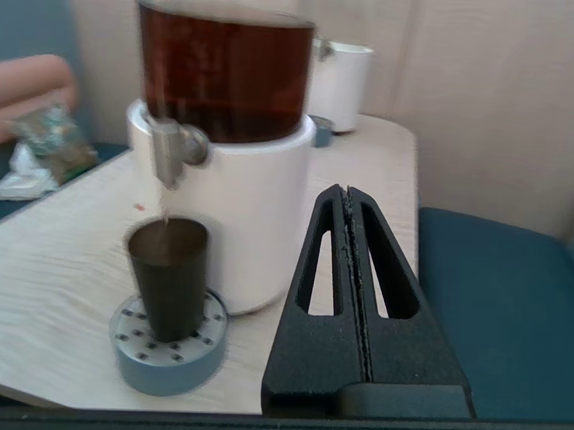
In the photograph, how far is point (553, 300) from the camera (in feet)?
3.368

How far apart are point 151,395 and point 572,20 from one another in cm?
137.3

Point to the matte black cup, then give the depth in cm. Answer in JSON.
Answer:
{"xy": [167, 275], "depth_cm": 35.0}

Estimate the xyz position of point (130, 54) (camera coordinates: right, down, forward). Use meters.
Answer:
(-0.599, -0.615, 1.509)

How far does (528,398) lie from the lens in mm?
757

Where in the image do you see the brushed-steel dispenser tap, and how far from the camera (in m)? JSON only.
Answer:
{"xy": [167, 149], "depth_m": 0.331}

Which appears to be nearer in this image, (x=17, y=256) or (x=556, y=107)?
(x=17, y=256)

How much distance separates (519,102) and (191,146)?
1.214m

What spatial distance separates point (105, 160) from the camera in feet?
5.016

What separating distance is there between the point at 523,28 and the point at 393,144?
1.686ft

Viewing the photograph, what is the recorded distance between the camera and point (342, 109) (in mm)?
1081

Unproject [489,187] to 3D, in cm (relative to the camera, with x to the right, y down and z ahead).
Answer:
(73.5, -9.8, 136.3)

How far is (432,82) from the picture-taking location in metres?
1.246

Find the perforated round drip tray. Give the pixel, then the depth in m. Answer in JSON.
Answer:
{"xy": [169, 352], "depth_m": 0.399}

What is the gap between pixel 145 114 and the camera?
0.417 m

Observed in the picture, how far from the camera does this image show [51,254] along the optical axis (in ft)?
1.893

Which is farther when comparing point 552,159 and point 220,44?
point 552,159

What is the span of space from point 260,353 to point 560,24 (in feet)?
4.083

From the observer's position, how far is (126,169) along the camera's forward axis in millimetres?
819

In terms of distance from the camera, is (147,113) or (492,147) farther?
(492,147)
